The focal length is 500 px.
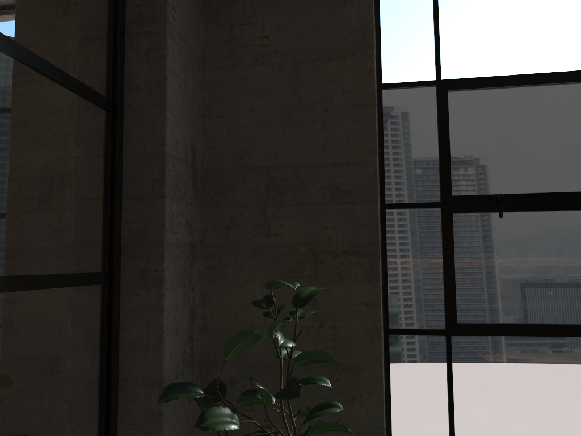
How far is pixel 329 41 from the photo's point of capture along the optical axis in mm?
2606

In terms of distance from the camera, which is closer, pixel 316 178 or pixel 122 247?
pixel 122 247

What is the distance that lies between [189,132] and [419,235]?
1.26 meters

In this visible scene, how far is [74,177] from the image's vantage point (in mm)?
1949

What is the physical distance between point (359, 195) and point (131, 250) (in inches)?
43.9

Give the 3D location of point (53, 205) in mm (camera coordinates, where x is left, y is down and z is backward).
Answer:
(857, -44, -1820)

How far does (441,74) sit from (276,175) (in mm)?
990

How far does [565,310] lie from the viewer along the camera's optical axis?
2.38 m

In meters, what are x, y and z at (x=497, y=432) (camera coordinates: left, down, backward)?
(-0.98, 1.02, -2.38)

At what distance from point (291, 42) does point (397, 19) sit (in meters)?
0.56

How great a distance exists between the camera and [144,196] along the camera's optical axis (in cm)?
223

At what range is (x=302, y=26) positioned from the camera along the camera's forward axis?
2.64 metres

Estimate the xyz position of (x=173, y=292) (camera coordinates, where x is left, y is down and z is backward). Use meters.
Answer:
(0.53, 0.34, -2.27)

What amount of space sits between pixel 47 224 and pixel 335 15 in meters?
1.74

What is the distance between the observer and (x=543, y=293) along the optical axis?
240cm

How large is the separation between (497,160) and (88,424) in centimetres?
219

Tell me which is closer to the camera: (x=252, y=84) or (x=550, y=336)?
(x=550, y=336)

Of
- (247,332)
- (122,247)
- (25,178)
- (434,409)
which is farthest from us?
(434,409)

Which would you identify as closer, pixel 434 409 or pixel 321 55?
pixel 434 409

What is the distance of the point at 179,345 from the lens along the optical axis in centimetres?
232

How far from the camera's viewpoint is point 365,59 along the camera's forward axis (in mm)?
2565

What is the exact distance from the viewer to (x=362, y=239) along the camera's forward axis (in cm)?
249

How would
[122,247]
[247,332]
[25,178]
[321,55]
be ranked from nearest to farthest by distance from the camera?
1. [25,178]
2. [247,332]
3. [122,247]
4. [321,55]
